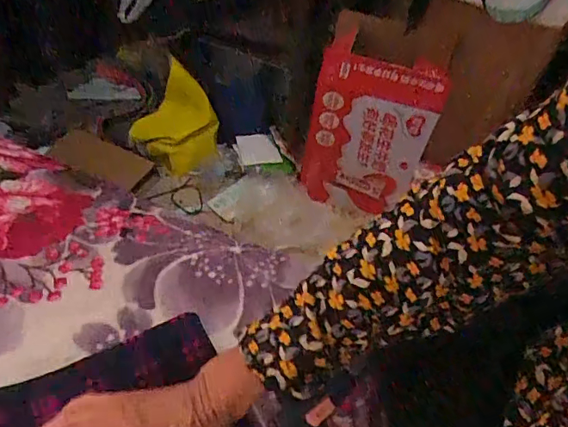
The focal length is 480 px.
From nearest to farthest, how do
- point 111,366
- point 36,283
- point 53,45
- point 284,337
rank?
point 284,337 < point 111,366 < point 36,283 < point 53,45

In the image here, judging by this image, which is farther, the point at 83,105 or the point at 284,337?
the point at 83,105

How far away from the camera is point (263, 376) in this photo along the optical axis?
35.0 centimetres

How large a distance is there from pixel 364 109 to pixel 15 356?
26.76 inches

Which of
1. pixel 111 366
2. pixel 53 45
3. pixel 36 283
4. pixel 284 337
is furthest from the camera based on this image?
pixel 53 45

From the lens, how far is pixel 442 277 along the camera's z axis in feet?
1.104

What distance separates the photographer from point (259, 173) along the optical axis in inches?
42.85

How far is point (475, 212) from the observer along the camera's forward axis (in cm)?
30.0

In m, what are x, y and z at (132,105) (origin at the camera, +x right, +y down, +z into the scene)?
(-0.347, -0.248, 1.104)

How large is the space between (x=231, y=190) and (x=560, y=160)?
87.1 cm

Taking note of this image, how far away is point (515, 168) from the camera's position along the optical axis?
0.284 metres

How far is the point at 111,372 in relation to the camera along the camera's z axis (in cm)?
43.1

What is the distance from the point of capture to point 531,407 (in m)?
0.345

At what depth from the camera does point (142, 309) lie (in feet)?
1.606

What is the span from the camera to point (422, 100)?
0.843 m

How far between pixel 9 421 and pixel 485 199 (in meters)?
0.397

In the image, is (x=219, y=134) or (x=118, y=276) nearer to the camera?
(x=118, y=276)

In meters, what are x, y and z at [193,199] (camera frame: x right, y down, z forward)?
(-0.202, -0.032, 1.068)

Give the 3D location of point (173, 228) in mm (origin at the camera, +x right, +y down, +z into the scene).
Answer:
(-129, 18, 561)

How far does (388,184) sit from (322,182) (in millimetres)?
147

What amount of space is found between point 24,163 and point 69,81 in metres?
0.508

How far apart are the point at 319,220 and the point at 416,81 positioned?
42.3 cm

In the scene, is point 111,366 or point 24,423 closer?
point 24,423
